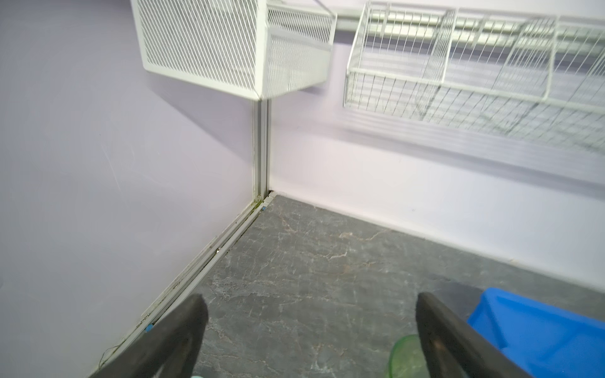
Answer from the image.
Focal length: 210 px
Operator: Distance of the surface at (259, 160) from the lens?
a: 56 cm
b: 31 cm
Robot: a
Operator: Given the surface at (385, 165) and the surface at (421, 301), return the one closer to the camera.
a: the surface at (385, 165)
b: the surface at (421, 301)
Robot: b
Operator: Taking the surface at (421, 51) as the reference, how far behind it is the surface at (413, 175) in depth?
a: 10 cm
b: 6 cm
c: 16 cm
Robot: a
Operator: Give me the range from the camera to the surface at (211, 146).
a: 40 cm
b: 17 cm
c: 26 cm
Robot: a
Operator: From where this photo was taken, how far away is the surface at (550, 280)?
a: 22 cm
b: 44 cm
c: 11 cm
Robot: b
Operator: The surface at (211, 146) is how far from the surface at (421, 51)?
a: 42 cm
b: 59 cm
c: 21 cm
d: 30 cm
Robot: a
